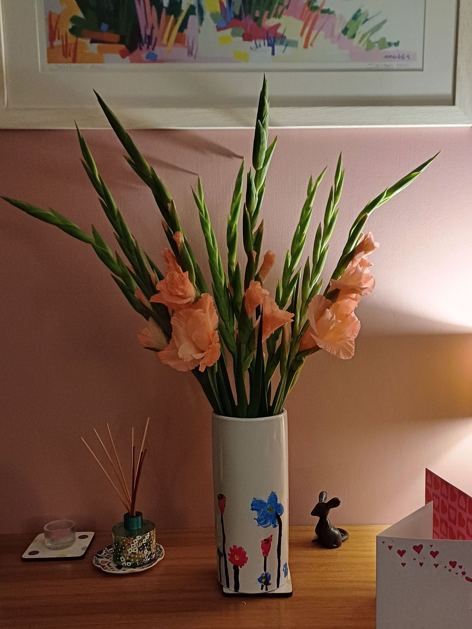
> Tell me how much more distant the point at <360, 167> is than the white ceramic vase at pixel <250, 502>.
0.19 m
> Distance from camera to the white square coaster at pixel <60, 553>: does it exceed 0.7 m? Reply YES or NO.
YES
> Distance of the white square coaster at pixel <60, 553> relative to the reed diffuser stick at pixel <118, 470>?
0.14 m
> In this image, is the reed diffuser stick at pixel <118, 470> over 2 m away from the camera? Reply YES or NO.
NO
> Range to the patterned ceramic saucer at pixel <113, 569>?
1.20 m
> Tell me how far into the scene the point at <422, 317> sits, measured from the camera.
1.35 m
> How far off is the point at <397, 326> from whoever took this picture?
1.35 m
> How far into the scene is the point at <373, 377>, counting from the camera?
1.35 m
